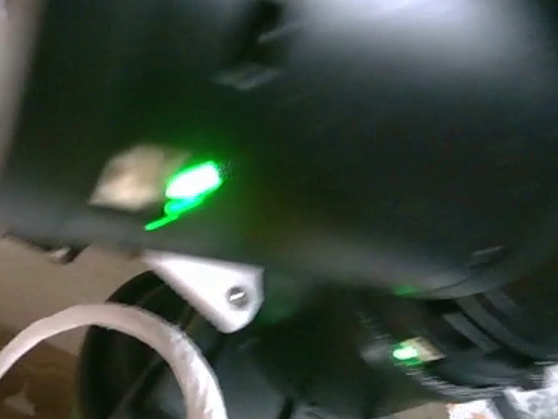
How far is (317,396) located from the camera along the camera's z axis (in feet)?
0.469

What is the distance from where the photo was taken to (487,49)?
0.055 meters

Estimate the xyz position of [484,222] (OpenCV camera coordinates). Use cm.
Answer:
(2.3, 0.2, 7.0)

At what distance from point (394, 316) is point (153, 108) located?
80mm

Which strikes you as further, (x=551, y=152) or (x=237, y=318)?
(x=237, y=318)

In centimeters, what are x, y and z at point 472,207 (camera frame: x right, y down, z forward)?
(2.1, 0.0, 6.8)

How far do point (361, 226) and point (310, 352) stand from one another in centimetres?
7.6

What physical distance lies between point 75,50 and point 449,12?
31mm

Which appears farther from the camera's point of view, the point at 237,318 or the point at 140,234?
the point at 237,318

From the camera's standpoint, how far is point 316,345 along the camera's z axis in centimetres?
13.2

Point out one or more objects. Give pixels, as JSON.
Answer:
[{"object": "white cord bag handle", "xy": [97, 318]}]

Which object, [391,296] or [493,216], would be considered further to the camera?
[391,296]

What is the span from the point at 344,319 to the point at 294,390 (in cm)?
3.2

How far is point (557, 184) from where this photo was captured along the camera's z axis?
0.228 ft

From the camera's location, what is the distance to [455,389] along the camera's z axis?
0.123 metres

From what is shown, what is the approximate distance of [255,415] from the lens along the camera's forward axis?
0.140 metres

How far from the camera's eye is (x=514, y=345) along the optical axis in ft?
0.357

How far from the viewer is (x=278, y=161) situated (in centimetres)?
5.5
